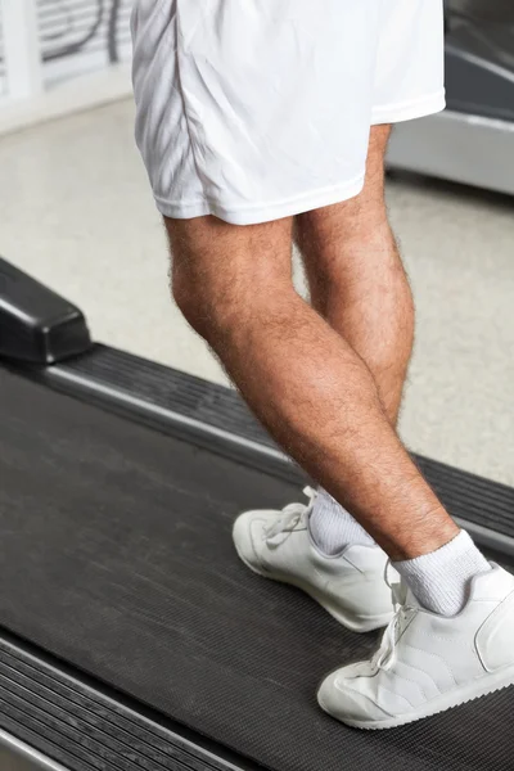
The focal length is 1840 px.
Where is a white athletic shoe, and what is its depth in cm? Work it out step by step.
Position in the image: (314, 568)
Endpoints: (238, 518), (393, 613)
Size in the image = sqrt((393 - 238)^2 + (613 - 518)^2) = 182 px
Physical size: about 26.0 cm
Depth = focal length * physical size / size in the image = 1840 * 26.0 / 182 = 262.9 cm
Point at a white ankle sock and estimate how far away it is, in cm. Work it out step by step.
Position in the image: (445, 575)
Endpoints: (414, 595), (479, 551)
Size in the image = sqrt((479 - 414)^2 + (595 - 551)^2) = 78 px
Physical size: about 9.6 cm
Depth = focal length * physical size / size in the image = 1840 * 9.6 / 78 = 226.5 cm
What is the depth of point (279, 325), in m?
2.283
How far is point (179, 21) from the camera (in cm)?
214.8
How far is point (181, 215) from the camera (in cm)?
223.7
